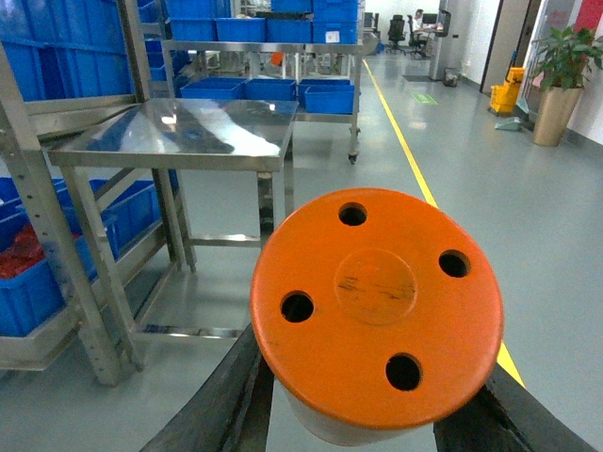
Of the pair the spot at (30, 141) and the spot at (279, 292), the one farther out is the spot at (30, 141).
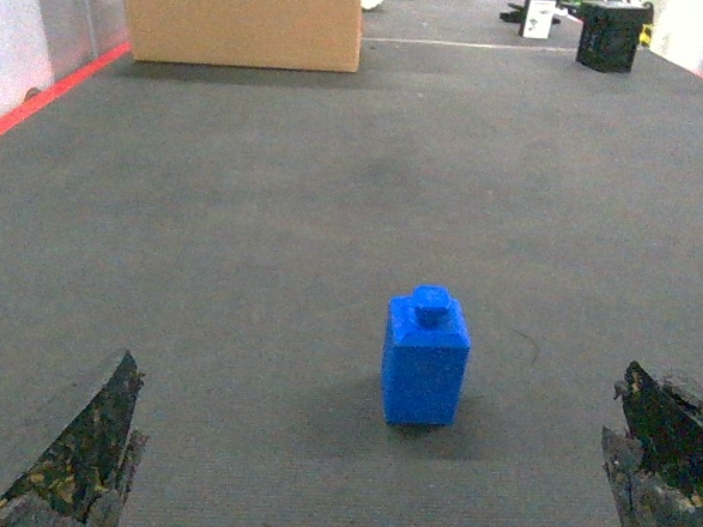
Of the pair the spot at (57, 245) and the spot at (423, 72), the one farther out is the spot at (423, 72).
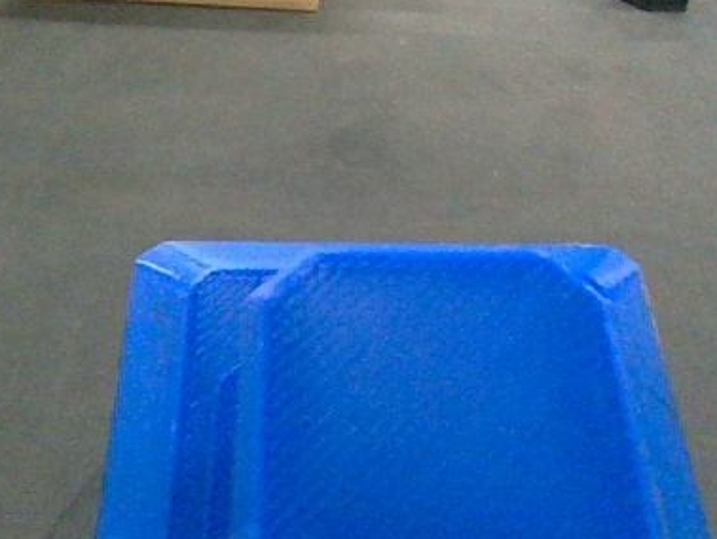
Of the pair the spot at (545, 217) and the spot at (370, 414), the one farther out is the spot at (545, 217).
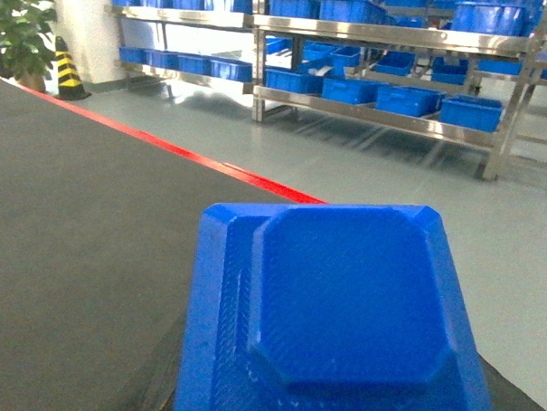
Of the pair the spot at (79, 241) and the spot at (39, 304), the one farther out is the spot at (79, 241).
